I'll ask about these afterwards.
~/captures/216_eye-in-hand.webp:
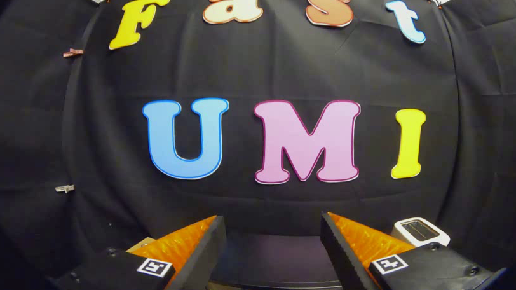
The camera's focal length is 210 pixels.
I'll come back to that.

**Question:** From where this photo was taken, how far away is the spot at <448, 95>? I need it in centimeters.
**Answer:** about 57.8 cm

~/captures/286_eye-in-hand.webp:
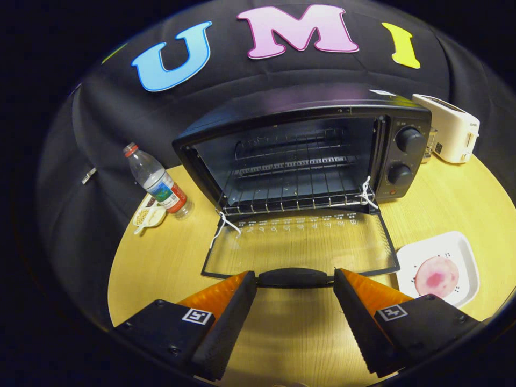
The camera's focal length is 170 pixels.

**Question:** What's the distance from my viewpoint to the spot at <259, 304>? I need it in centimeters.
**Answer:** about 20.4 cm

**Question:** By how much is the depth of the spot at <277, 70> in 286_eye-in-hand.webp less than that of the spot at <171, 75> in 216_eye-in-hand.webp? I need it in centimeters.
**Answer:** 23.9 cm

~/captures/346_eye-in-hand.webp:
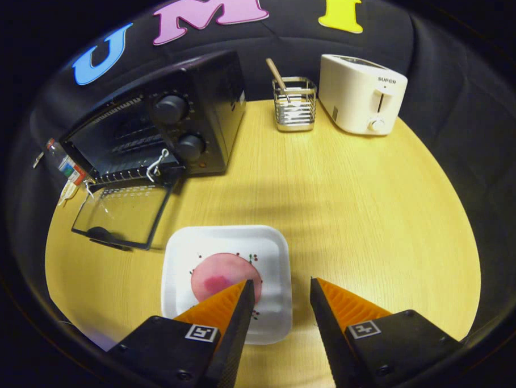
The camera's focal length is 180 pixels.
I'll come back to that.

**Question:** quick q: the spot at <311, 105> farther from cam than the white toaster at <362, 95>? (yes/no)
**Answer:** yes

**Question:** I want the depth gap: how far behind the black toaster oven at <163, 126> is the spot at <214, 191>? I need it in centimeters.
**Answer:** about 8.0 cm

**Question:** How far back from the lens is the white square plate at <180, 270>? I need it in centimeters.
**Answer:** about 20.9 cm

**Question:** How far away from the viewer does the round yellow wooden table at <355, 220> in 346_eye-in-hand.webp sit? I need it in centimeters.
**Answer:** about 21.6 cm

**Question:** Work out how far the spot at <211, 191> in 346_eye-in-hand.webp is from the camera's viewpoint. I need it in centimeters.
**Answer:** about 27.8 cm

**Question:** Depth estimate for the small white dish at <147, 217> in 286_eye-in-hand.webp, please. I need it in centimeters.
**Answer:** about 43.1 cm

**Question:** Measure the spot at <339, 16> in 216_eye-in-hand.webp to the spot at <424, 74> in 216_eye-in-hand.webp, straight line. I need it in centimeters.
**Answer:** about 44.7 cm

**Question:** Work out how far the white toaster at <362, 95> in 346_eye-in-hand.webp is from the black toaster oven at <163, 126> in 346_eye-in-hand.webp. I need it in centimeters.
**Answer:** about 30.9 cm

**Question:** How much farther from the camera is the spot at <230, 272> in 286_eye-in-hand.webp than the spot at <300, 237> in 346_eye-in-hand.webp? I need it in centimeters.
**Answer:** 4.0 cm

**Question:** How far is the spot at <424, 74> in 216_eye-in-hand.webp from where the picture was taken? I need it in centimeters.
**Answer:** about 57.8 cm

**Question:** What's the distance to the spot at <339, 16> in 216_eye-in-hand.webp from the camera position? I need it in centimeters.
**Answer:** about 58.0 cm

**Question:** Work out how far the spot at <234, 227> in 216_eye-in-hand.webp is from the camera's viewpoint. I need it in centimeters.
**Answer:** about 69.2 cm

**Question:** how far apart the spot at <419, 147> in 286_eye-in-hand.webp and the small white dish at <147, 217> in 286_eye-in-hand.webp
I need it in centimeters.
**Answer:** about 62.4 cm

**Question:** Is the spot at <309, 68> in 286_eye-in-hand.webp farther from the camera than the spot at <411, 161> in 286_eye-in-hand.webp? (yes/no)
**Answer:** yes

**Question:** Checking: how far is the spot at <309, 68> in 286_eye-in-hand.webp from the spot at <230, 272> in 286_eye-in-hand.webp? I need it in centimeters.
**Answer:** about 64.6 cm

